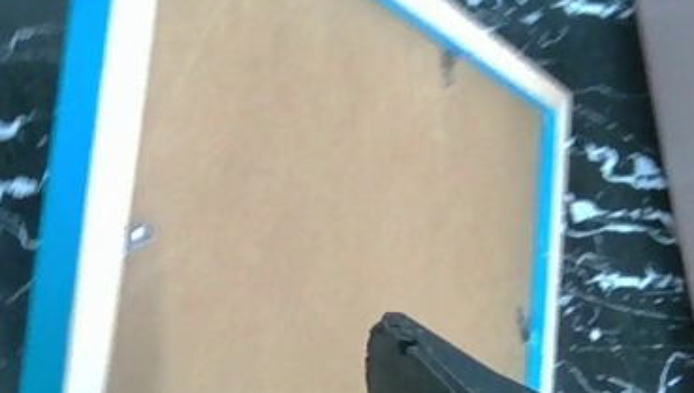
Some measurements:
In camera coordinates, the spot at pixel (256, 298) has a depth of 277mm.
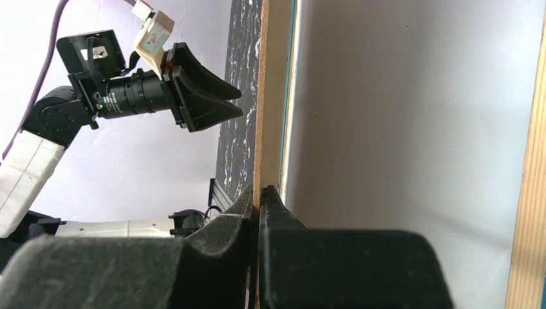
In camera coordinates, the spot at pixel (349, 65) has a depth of 309mm.
